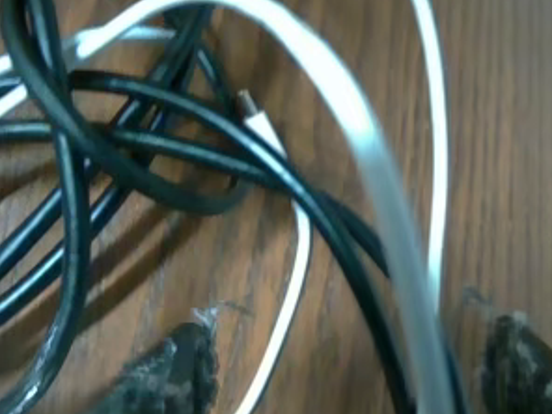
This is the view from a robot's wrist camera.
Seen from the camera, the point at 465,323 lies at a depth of 18.3cm.
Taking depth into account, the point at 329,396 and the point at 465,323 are 4.9cm apart.
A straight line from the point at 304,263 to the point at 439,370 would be 8.7cm long.
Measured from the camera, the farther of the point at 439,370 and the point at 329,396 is the point at 329,396.
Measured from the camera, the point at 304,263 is 16.9cm away.
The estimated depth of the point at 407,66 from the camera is 18.8cm.
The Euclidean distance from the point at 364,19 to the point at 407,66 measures 2.0cm.
